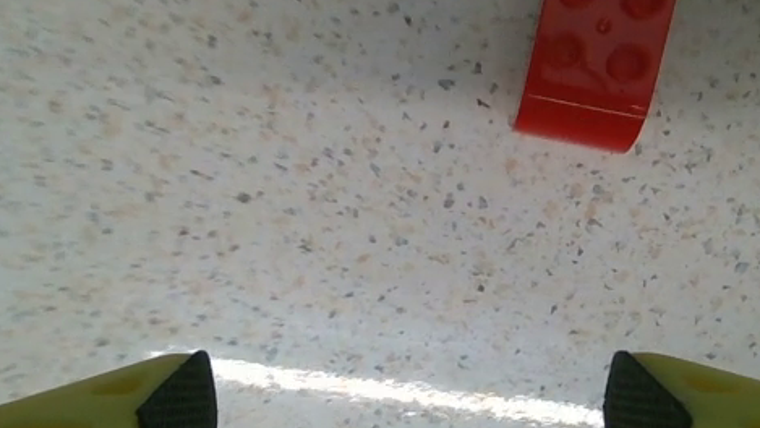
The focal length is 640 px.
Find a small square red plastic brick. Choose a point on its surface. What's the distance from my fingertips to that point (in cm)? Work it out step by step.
Where the fingertips would meet: pixel (410, 386), depth ≈ 9.3 cm
Small square red plastic brick: pixel (605, 18), depth ≈ 15.8 cm
Ahead = object depth - fingertip depth = 15.8 - 9.3 = 6.5 cm
Right of the fingertips ≈ 5.0 cm
Down from the fingertips ≈ -6.8 cm
Straight-line distance = √(ahead² + right² + down²) = √(6.5² + 5.0² + (-6.8)²) = 10.7 cm
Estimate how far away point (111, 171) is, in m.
0.200
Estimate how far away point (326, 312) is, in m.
0.195
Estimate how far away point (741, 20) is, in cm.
17.1
